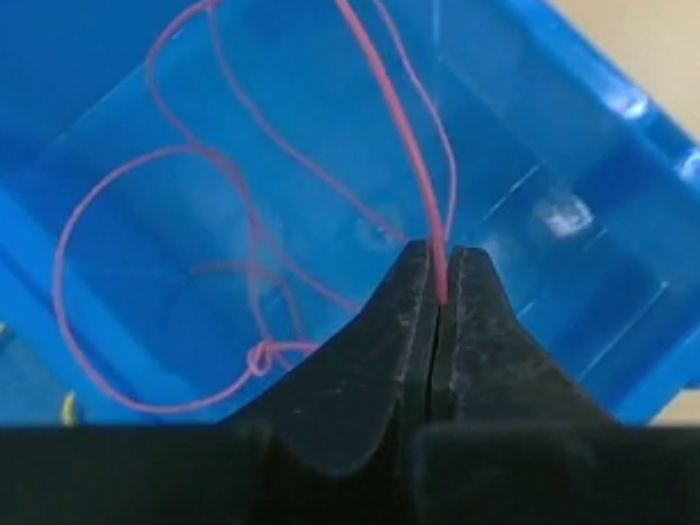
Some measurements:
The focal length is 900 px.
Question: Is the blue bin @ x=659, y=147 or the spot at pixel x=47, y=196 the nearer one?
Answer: blue bin @ x=659, y=147

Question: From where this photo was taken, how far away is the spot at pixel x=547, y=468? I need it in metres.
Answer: 0.033

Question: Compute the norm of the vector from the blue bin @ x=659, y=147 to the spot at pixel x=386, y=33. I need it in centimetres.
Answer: 14.7

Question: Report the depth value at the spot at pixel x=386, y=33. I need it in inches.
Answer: 13.6

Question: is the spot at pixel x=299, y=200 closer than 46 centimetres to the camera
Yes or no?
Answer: Yes.

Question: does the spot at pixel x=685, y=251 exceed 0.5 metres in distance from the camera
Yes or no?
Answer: No.

